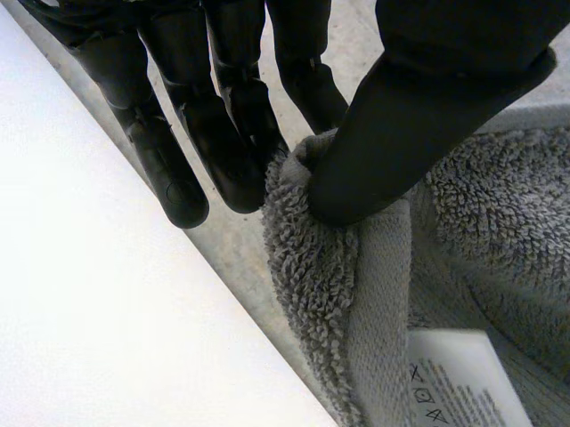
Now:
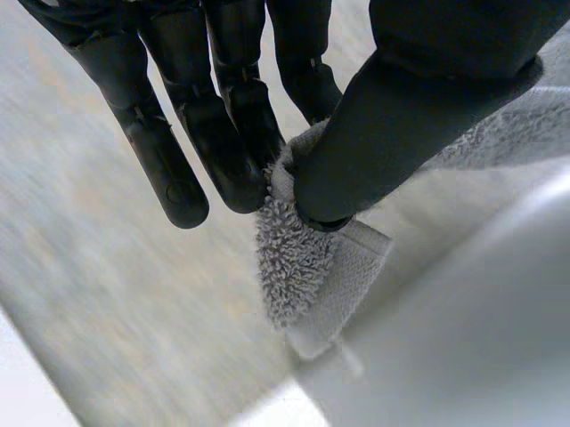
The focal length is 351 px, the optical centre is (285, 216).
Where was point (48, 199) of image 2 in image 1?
[256, 230]
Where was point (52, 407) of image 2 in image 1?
[284, 369]
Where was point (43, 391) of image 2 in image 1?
[276, 358]
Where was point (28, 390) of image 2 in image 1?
[269, 357]
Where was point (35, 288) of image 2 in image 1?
[258, 291]
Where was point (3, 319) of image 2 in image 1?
[245, 313]
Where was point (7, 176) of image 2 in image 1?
[229, 218]
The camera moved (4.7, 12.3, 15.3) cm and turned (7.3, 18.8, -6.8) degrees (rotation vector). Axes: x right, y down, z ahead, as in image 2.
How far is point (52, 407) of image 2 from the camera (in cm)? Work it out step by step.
Same point in image 1: (284, 369)
Lens distortion: small
Without the rotation = (284, 369) rotated by (-7.3, -18.8, 6.8) degrees = (136, 430)
Parallax in x = 136 - 52 = 84 px
Pixels from centre = 136 - 285 = -149 px
Depth = (focal length · move right - pixels from centre · move ahead) / parallax = (351 · 4.7 - (-149) · 15.3) / 84 = (1649.7 - (-2279.7)) / 84 = 3929.4 / 84 = 46.8 cm
